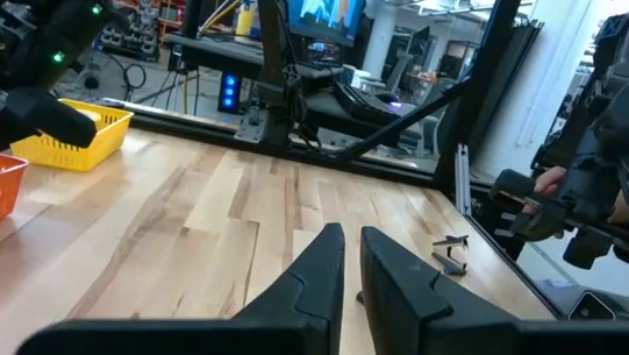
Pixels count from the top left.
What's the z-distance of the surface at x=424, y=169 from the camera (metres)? Roughly 0.795 m
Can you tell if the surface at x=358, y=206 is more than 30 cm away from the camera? Yes
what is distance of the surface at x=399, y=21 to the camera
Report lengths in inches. Roughly 143.6 in
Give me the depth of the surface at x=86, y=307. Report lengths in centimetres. Roughly 30.4 cm
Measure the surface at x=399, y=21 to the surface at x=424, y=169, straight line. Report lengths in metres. Roughly 3.279 m
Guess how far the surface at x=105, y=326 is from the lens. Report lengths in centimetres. Roughly 3.6 cm
